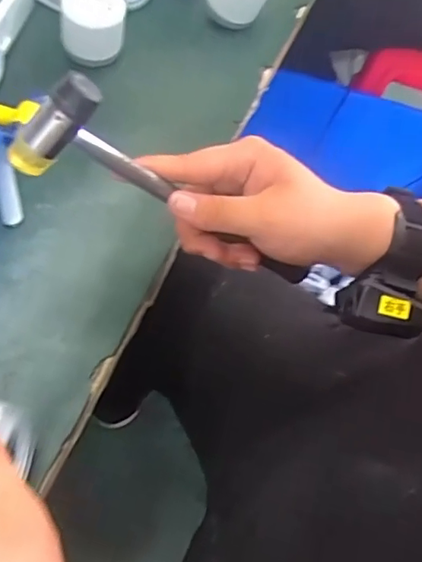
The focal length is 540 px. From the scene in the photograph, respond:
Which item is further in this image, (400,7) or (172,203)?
(400,7)

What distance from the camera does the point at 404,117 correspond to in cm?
108.3

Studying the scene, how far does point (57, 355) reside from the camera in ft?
1.225

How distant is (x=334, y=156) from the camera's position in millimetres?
1150

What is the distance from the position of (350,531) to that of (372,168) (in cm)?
97.7

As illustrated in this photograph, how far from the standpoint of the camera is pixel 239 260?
379mm

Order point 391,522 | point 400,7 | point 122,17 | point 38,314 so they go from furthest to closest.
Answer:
1. point 400,7
2. point 122,17
3. point 38,314
4. point 391,522

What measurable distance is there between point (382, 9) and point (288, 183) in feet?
3.067

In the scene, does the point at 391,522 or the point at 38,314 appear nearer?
the point at 391,522

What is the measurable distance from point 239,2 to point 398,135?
26.63 inches

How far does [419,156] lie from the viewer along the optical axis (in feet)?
3.701

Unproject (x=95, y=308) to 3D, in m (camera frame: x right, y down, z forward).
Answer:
(-0.087, 0.021, 0.400)

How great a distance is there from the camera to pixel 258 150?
34.5 cm

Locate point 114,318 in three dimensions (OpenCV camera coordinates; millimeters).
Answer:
(-72, 28, 397)

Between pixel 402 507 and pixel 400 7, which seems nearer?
pixel 402 507

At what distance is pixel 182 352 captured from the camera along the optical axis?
67.1cm

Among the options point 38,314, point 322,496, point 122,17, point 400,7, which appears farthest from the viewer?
point 400,7

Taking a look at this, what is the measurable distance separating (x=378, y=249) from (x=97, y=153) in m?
0.197

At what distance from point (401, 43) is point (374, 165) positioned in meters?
0.282

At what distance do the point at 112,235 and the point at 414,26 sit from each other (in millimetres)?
988

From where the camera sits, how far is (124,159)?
0.315 meters

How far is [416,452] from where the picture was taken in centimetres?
28.3

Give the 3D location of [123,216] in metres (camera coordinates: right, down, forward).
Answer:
(-0.072, -0.053, 0.435)
